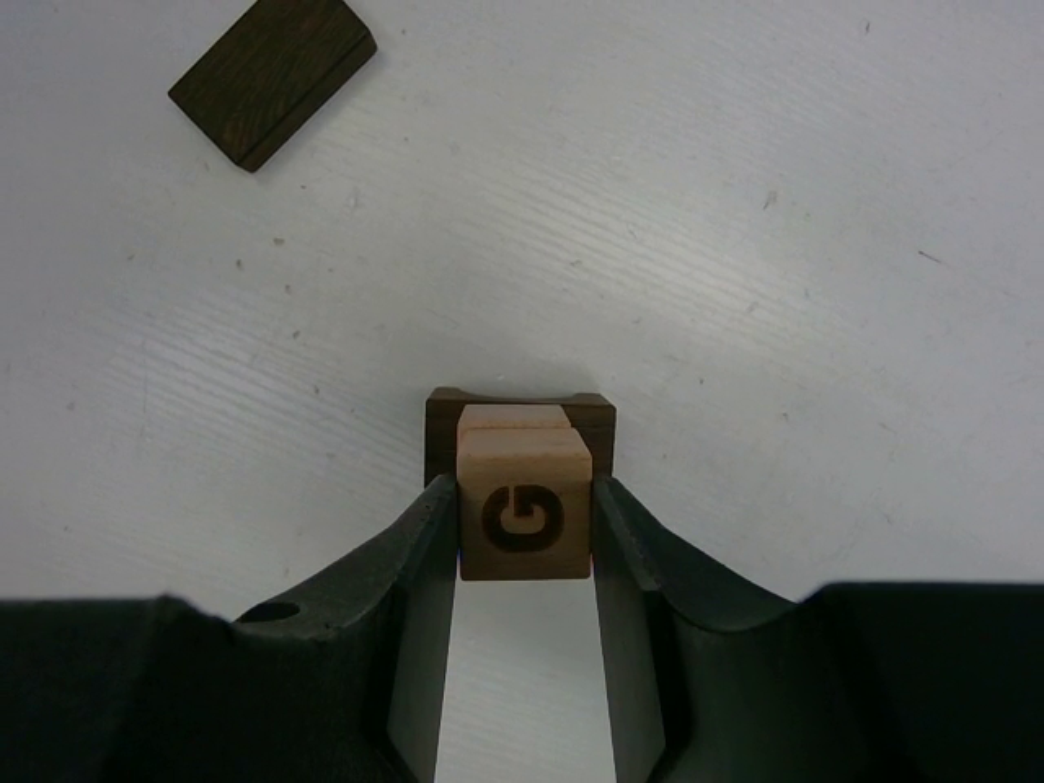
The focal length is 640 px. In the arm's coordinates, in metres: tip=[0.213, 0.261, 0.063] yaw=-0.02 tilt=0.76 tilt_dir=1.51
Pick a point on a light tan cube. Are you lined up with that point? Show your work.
Light tan cube: at (522, 509)
Spot straight below the gripper: (529, 478)
Offset right in the image ≈ -0.002 m
Offset up in the image ≈ -0.004 m
Image right, in the arm's axes = (cos(yaw), sin(yaw)) = (cos(-0.02), sin(-0.02)) = (1.000, -0.020)
Image up, in the arm's axes = (-sin(yaw), cos(yaw)) = (0.020, 1.000)
Move = offset right × image right + offset up × image up = -0.002 × (1.000, -0.020) + (-0.004) × (0.020, 1.000) = (-0.002, -0.004) m
Goal = tip + move = (0.213, 0.261) + (-0.002, -0.004) = (0.211, 0.257) m
Length of the move = √((-0.002)² + (-0.004)²) = 0.004 m
Lined up (within 0.02 m)? 0.004 < 0.02, so yes
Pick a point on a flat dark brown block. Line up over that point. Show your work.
Flat dark brown block: at (273, 77)
Spot straight below the gripper: (529, 478)
Offset right in the image ≈ -0.075 m
Offset up in the image ≈ 0.110 m
Image right, in the arm's axes = (cos(yaw), sin(yaw)) = (cos(-0.02), sin(-0.02)) = (1.000, -0.020)
Image up, in the arm's axes = (-sin(yaw), cos(yaw)) = (0.020, 1.000)
Move = offset right × image right + offset up × image up = -0.075 × (1.000, -0.020) + 0.110 × (0.020, 1.000) = (-0.073, 0.112) m
Goal = tip + move = (0.213, 0.261) + (-0.073, 0.112) = (0.140, 0.373) m
Length of the move = √((-0.073)² + 0.112²) = 0.134 m
Already lined up (within 0.02 m)? 0.134 ≥ 0.02, so no
